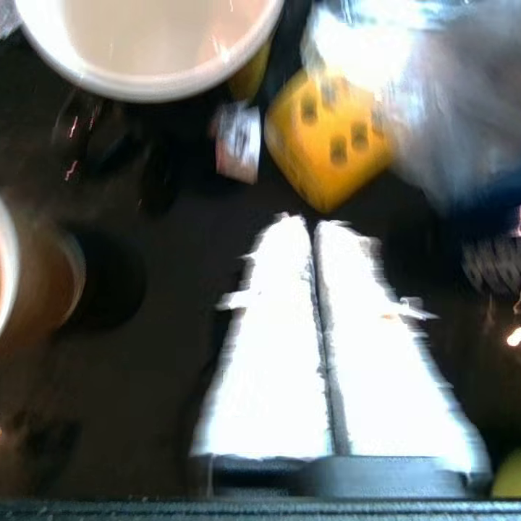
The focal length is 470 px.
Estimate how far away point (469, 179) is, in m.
0.235
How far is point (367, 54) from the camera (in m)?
0.231
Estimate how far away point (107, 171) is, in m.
0.259
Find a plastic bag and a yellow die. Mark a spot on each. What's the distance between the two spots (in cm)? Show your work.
Plastic bag: pixel (488, 77), depth ≈ 23.3 cm
Yellow die: pixel (328, 145), depth ≈ 21.7 cm
Offset across the image ≈ 9.3 cm
Depth offset = 23.3 - 21.7 = 1.6 cm
Distance = √(offset across the image² + depth offset²) = √(9.3² + 1.6²) = 9.4 cm
